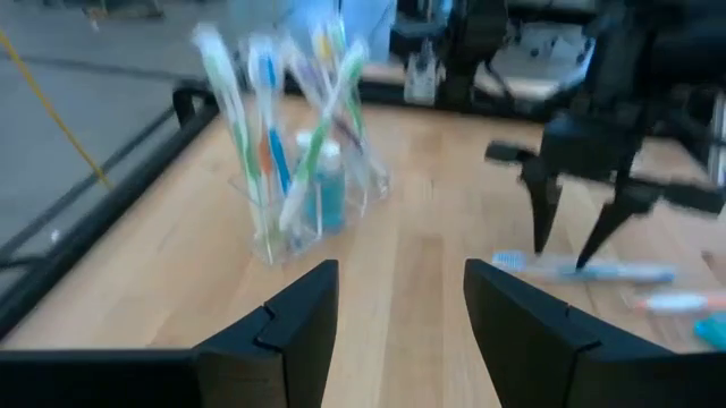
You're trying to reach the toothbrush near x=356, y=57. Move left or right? left
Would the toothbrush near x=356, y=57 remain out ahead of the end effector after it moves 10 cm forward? Yes
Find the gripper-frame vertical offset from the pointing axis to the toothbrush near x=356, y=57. Up by 6.9 cm
